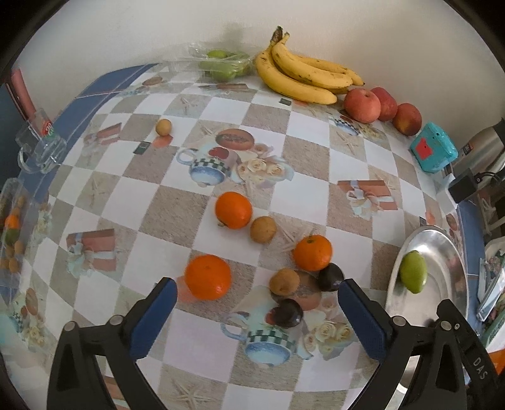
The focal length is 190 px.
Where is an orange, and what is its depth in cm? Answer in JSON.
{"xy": [207, 275], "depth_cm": 14.5}
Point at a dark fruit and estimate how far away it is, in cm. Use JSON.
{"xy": [330, 276], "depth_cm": 16.2}
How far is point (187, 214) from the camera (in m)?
0.194
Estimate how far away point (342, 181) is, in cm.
22.9
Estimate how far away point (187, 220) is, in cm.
19.2
